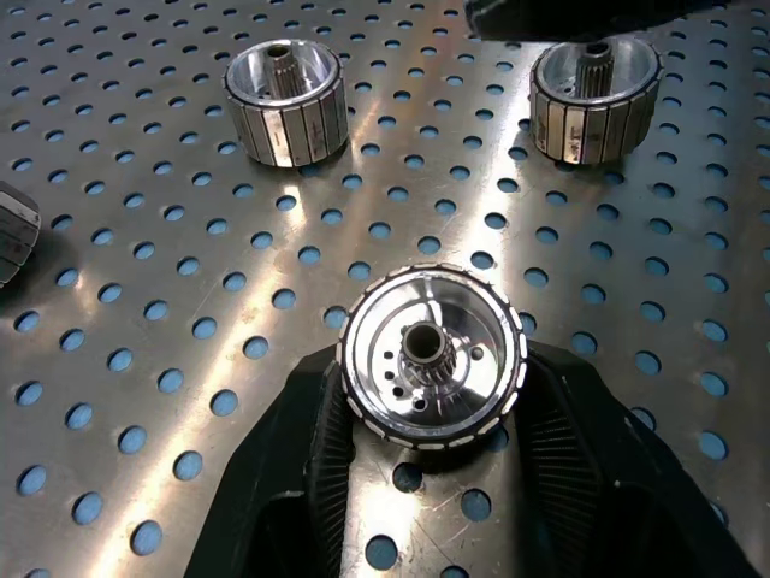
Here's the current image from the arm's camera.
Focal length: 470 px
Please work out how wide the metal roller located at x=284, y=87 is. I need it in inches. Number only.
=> 1.3
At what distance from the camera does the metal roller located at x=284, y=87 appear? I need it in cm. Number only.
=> 13.6
